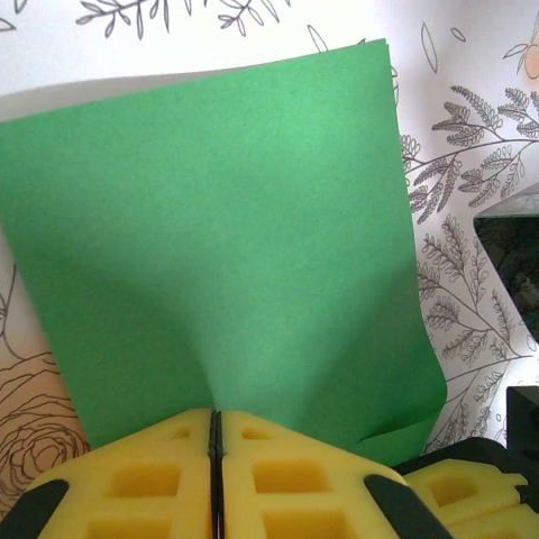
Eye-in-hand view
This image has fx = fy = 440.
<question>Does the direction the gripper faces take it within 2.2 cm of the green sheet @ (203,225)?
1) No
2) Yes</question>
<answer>1</answer>
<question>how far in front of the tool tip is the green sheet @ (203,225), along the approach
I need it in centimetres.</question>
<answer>1.2 cm</answer>
